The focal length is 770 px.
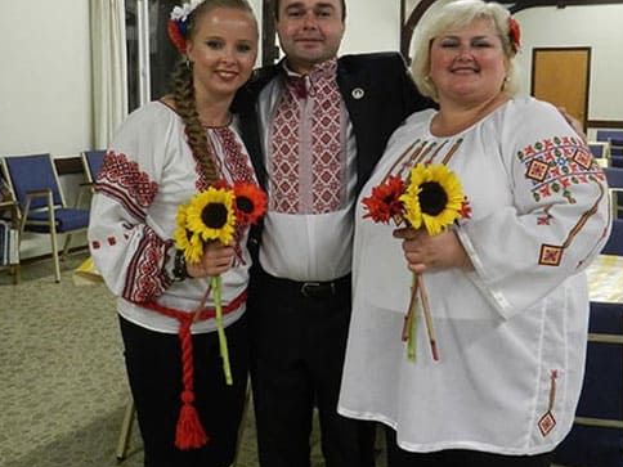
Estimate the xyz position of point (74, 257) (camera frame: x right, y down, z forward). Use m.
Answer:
(-1.96, 0.20, 6.40)

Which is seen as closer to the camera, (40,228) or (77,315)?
(77,315)

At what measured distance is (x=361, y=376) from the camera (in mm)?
1618

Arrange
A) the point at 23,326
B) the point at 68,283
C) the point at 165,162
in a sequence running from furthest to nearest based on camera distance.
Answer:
the point at 68,283
the point at 23,326
the point at 165,162

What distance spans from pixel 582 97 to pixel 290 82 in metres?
12.6

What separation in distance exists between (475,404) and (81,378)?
2630 mm

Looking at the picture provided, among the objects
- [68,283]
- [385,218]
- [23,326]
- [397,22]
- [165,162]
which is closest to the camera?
[385,218]

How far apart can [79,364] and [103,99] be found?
3.35 metres

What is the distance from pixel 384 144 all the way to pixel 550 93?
12.7m

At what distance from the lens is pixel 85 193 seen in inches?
265

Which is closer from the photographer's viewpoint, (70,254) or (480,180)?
(480,180)

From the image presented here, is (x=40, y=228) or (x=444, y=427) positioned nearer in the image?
(x=444, y=427)

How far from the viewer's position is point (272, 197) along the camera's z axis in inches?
71.1

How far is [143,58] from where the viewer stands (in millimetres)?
7288

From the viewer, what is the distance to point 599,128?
43.7 feet

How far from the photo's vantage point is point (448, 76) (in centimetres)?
154

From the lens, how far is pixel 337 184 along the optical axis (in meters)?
1.77

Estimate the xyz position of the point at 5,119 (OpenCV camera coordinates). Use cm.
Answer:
(-237, -89, 600)

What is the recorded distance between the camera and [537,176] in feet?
4.59

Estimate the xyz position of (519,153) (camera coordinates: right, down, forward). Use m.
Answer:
(0.39, -0.15, 1.43)

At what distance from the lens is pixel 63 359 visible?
12.9ft

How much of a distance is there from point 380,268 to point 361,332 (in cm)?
15

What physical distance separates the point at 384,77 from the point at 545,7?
494 inches
